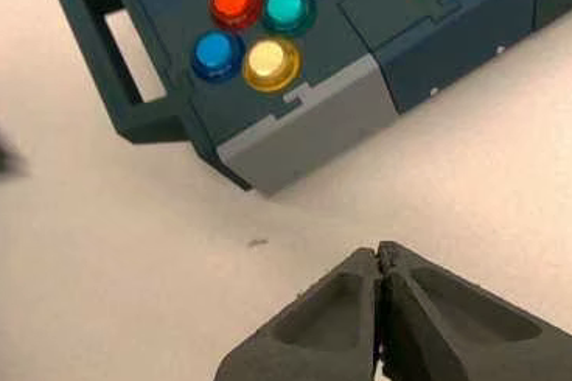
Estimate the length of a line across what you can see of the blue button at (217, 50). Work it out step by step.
Real span ~ 2.8 cm
Opposite edges: (210, 81), (222, 33)
Apparent span = sqrt((222 - 210)**2 + (81 - 33)**2) = 49 px
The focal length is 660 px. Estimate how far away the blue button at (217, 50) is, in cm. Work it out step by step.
Distance from the camera = focal length * real span / apparent span = 660 * 2.8 / 49 = 37.7 cm
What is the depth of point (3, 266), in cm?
47.8
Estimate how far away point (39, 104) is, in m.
0.517
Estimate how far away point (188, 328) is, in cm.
43.0
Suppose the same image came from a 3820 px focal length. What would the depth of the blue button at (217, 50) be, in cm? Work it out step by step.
Distance from the camera = focal length * real span / apparent span = 3820 * 2.8 / 49 = 218.3 cm
